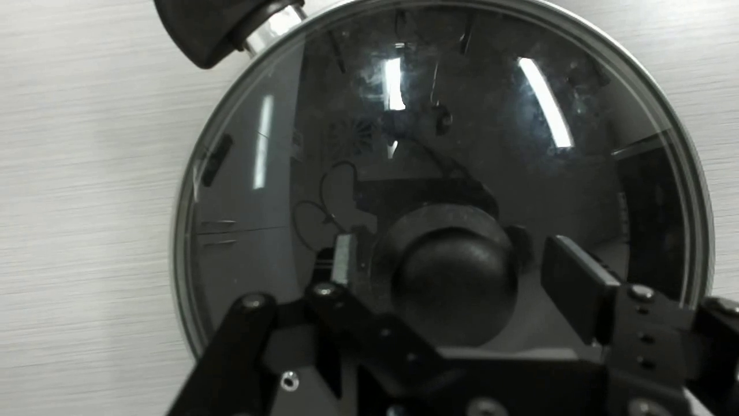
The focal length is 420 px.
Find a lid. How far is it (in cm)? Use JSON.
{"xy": [462, 145], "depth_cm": 19.9}
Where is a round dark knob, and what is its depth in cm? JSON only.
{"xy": [456, 289], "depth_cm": 16.7}
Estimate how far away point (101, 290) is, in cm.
32.0
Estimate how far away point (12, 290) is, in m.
0.32
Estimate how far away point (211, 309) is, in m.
0.21
